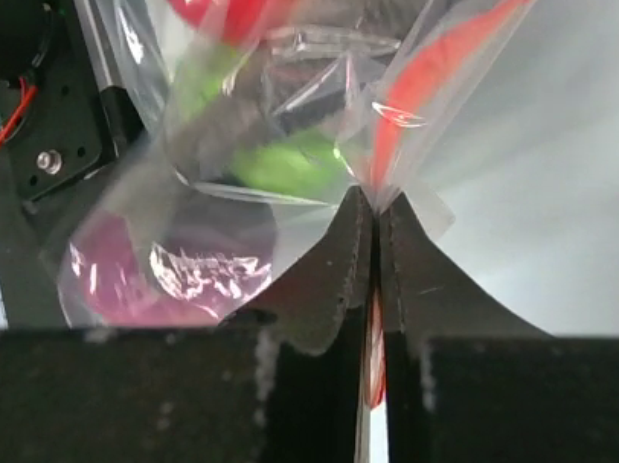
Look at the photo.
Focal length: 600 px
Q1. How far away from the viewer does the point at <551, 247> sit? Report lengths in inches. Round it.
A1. approximately 10 inches

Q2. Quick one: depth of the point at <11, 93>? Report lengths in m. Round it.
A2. approximately 0.38 meters

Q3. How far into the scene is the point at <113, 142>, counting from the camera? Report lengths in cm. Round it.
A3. approximately 35 centimeters

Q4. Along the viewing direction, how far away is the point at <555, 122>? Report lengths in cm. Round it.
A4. approximately 25 centimeters

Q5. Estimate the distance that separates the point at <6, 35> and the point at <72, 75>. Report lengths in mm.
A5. approximately 39 millimeters

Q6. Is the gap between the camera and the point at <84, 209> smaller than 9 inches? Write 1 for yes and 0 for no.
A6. 0

